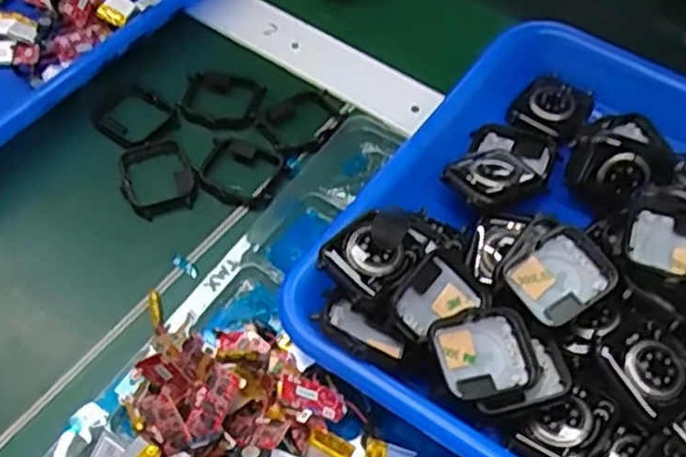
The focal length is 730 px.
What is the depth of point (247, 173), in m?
0.388
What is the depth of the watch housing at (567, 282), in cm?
31.6
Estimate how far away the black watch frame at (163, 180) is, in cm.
39.6
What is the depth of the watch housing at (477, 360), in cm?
30.0
